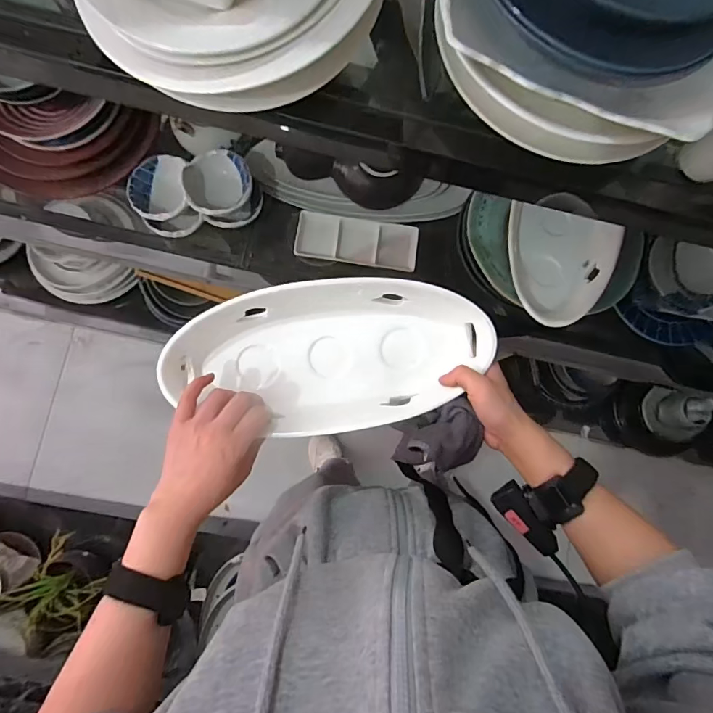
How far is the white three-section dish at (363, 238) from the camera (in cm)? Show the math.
Opposite edges: (295, 233), (417, 250)
True size ~ 21.5 cm
Apparent size = sqrt((417 - 295)**2 + (250 - 233)**2) = 123 px
Focal length ~ 430 px
Distance = focal length * true size / apparent size = 430 * 21.5 / 123 = 75.2 cm
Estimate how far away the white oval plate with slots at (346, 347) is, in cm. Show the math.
Opposite edges: (155, 372), (496, 340)
True size ~ 35.4 cm
Apparent size = sqrt((496 - 155)**2 + (372 - 340)**2) = 342 px
Distance = focal length * true size / apparent size = 430 * 35.4 / 342 = 44.5 cm
